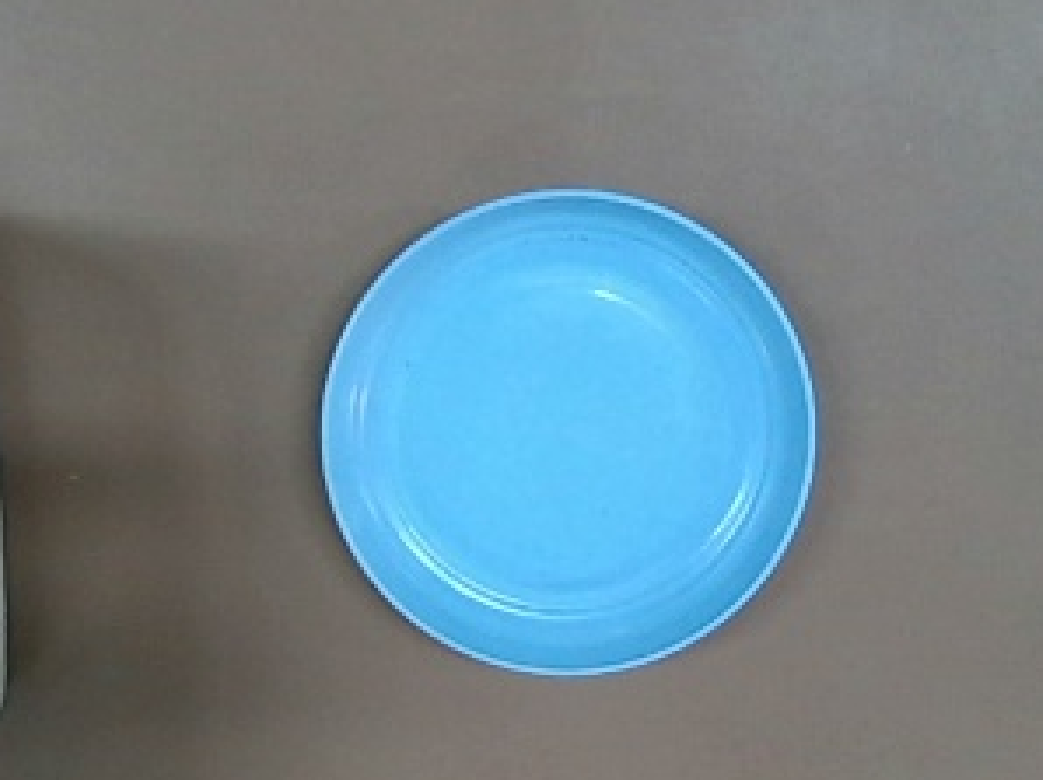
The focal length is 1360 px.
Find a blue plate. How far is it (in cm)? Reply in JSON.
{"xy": [572, 396], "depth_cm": 55.9}
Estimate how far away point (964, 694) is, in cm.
58.0
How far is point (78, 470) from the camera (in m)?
0.58
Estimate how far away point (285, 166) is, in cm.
55.9
